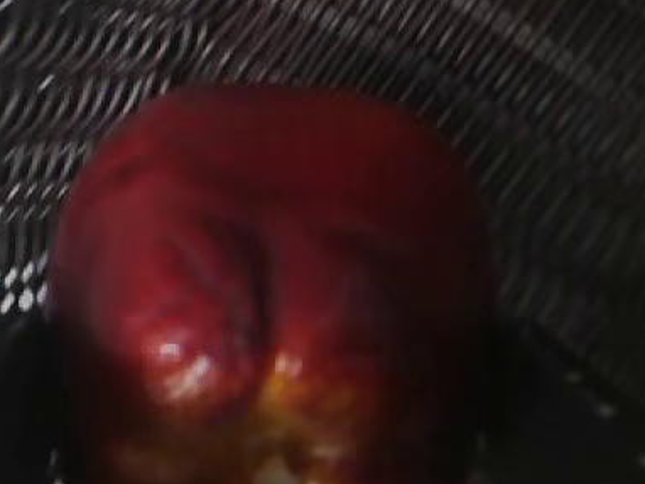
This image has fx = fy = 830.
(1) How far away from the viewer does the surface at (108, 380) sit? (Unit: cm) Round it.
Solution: 10 cm from the camera.
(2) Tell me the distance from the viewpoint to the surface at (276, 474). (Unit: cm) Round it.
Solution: The depth is 10 cm.
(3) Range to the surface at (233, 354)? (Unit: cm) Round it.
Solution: It's about 9 cm away.
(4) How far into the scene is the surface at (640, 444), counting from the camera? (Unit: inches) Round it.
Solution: Estimated at 4 in.
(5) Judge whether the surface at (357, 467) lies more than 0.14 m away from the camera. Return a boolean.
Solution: False
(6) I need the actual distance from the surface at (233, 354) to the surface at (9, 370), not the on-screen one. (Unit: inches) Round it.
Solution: 1 in
